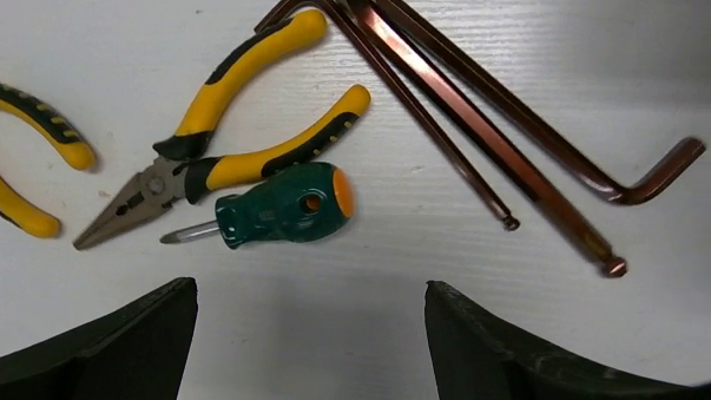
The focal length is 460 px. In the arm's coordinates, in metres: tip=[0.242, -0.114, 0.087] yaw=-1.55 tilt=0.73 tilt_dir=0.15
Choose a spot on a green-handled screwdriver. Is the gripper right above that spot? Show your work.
Green-handled screwdriver: pixel (305, 201)
Going straight down, the gripper lands at: (332, 247)
Offset right in the picture ≈ -0.008 m
Offset up in the picture ≈ 0.024 m
Picture right, in the arm's axes = (cos(yaw), sin(yaw)) = (cos(-1.55), sin(-1.55)) = (0.021, -1.000)
Picture up, in the arm's axes = (-sin(yaw), cos(yaw)) = (1.000, 0.021)
Move = offset right × picture right + offset up × picture up = -0.008 × (0.021, -1.000) + 0.024 × (1.000, 0.021) = (0.024, 0.009) m
Target = tip + move = (0.242, -0.114) + (0.024, 0.009) = (0.266, -0.105) m
Length of the move = √(0.024² + 0.009²) = 0.026 m
Lined up (within 0.02 m)? 0.026 ≥ 0.02, so no
